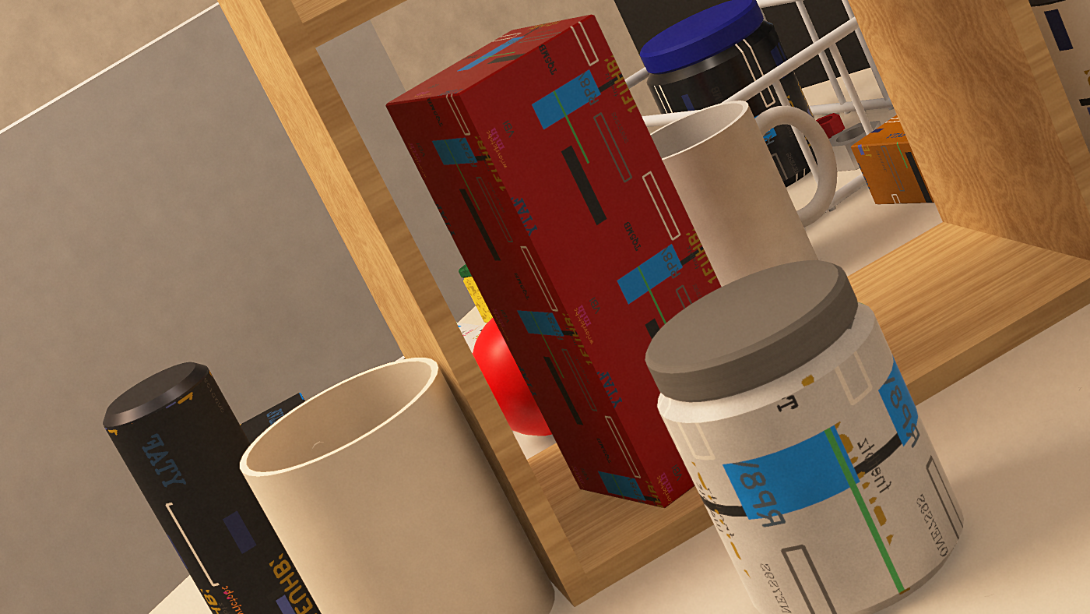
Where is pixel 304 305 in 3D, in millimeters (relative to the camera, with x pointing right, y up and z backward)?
(-182, 1, -1471)

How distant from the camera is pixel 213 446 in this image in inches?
34.14

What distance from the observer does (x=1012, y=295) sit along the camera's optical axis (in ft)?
2.814

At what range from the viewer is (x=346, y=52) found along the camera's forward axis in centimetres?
156.4

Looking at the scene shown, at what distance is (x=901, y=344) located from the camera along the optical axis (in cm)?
86.5

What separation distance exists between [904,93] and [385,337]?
67.2 centimetres

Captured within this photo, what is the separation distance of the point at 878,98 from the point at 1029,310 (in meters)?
0.483

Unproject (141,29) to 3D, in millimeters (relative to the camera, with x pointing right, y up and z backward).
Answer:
(-815, 561, -3923)

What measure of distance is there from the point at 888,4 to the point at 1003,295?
0.496 feet

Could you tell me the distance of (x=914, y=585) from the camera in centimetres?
67.8

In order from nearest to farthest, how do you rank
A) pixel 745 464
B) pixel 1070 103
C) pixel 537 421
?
pixel 745 464 < pixel 1070 103 < pixel 537 421

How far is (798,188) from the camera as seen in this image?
1191 mm

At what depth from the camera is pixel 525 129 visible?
78.0 cm

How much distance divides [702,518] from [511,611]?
0.089m

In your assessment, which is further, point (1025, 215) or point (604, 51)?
point (1025, 215)

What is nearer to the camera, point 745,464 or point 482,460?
point 745,464

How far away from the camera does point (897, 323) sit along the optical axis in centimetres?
88.9
